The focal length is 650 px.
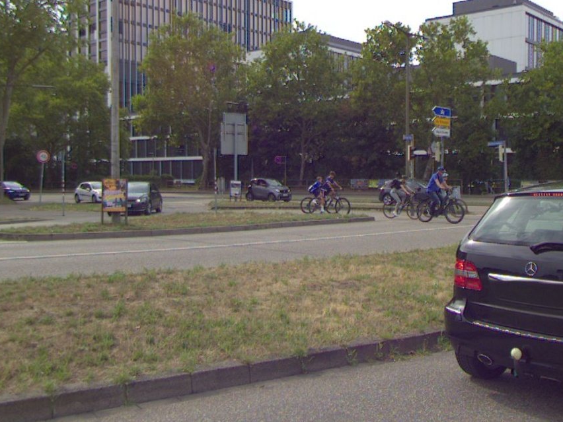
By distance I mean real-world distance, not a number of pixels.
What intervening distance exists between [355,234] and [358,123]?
39.1 meters

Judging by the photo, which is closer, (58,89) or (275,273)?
(275,273)

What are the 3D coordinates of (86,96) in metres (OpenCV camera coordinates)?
(-22.90, -13.02, 77.00)

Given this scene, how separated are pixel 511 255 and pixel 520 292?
261 millimetres

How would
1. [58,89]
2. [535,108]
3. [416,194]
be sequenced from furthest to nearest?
[58,89]
[535,108]
[416,194]

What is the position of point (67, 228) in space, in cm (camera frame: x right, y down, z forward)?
(-508, 40, 1573)

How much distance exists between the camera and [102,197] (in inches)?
697

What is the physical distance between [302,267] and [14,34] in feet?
144

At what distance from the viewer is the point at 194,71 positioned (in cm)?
6291

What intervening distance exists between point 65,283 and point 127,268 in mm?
1906

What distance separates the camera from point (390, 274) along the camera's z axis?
28.7 feet

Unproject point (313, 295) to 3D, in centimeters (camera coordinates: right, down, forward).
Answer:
(37, 92, 737)

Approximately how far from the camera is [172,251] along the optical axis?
37.1 feet

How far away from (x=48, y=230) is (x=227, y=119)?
23080mm

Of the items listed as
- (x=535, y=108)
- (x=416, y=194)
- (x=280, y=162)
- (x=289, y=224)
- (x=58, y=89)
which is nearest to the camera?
(x=289, y=224)

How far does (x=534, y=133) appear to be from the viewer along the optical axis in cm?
4410

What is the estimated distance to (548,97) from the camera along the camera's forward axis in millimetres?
43297

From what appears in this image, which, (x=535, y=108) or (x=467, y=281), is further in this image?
(x=535, y=108)

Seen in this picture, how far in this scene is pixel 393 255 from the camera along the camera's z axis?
9778mm

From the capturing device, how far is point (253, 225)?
1847 cm

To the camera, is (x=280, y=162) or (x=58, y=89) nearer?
(x=280, y=162)

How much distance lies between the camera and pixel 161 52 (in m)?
61.9

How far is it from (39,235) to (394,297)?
34.0 feet
